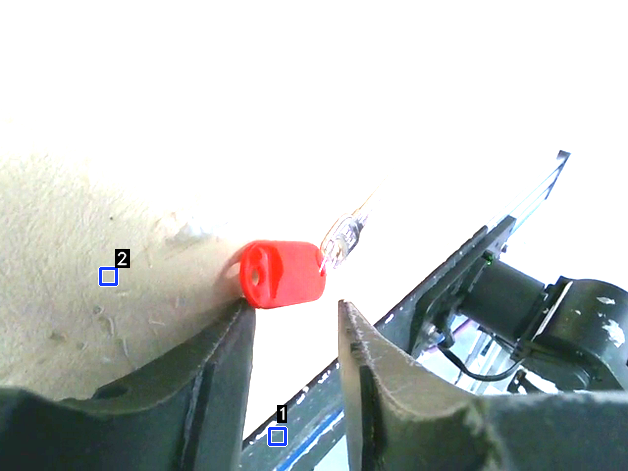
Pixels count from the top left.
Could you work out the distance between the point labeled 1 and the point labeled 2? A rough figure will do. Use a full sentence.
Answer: A straight line from the point labeled 1 to the point labeled 2 would be 17 cm long.
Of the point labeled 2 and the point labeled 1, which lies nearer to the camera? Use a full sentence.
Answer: Of the point labeled 2 and the point labeled 1, the lower depth value goes to the point labeled 2.
